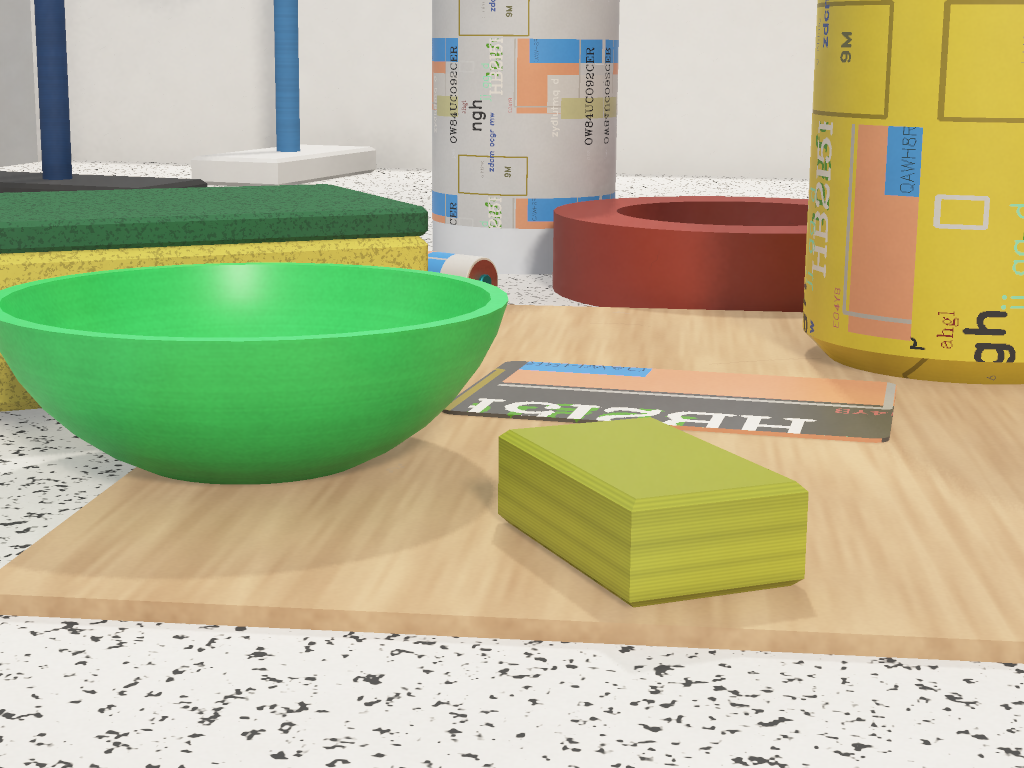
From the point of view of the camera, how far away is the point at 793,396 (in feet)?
1.097

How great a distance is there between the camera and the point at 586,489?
0.217 metres

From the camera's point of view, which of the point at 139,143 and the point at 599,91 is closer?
the point at 599,91

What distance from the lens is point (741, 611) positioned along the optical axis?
20.9 centimetres

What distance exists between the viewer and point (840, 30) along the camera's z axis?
1.163 ft

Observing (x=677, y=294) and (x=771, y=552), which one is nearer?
(x=771, y=552)

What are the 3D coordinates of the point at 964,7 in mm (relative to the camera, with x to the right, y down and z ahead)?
(92, -77, 333)

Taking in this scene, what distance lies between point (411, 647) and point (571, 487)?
0.110 feet

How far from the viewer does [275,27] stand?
898 mm

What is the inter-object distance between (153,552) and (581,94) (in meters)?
0.331

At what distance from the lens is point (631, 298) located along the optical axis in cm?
46.2

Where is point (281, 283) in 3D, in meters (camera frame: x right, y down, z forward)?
(-0.045, -0.020, 0.320)

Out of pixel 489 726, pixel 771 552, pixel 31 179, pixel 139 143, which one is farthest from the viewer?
pixel 139 143

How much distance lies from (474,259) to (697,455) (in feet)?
0.726

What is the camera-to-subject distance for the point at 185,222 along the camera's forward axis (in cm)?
32.4

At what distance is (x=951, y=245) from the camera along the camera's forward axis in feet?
1.124

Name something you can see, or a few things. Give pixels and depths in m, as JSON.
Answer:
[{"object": "block", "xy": [653, 510], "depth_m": 0.207}, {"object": "card", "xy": [684, 400], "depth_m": 0.330}]

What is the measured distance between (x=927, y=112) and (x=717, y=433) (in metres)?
0.088
